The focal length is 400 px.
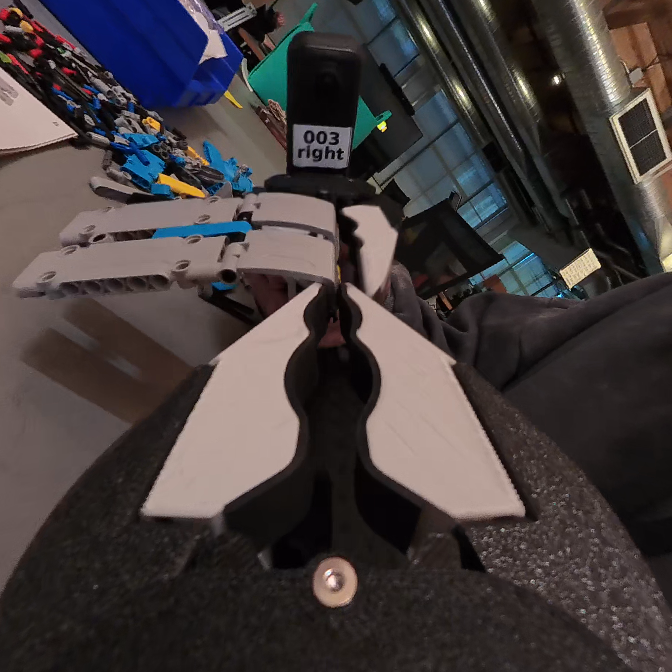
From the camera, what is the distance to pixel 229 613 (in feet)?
0.163

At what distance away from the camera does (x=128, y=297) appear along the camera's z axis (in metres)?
0.233

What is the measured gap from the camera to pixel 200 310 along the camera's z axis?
284 mm

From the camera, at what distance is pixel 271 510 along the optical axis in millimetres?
69

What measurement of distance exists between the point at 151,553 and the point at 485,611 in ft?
0.152

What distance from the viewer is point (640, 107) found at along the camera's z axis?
3.213 metres

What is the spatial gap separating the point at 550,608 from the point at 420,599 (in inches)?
0.63

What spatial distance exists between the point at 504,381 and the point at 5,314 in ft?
1.310

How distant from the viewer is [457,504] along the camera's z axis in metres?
0.066

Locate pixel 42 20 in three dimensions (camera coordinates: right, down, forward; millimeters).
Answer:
(-263, -283, 350)

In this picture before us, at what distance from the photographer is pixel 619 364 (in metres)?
0.321

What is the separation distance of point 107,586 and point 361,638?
0.116ft

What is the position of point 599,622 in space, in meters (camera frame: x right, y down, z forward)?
(0.034, 0.037, 0.052)

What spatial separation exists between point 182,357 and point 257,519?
0.623 ft

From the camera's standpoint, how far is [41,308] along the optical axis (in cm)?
18.2

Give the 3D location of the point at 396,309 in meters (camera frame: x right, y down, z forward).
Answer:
(0.054, -0.025, 0.359)

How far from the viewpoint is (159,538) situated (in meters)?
0.061

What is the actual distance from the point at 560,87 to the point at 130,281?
18.436 feet
